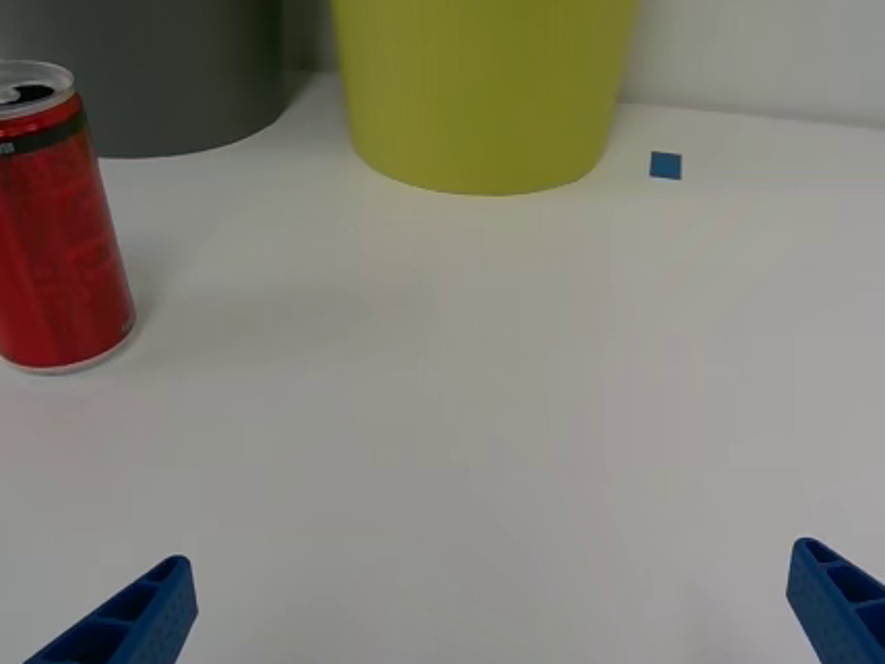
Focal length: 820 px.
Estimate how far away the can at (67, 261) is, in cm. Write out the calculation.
True size ≈ 10.6 cm
Opposite edges: (67, 71), (67, 367)
Size in the image = 367 - 71 = 296 px
Distance = focal length · true size / size in the image = 820 · 10.6 / 296 = 29.4 cm
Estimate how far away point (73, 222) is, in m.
0.280
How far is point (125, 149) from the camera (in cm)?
46.1
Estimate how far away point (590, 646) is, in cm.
22.6
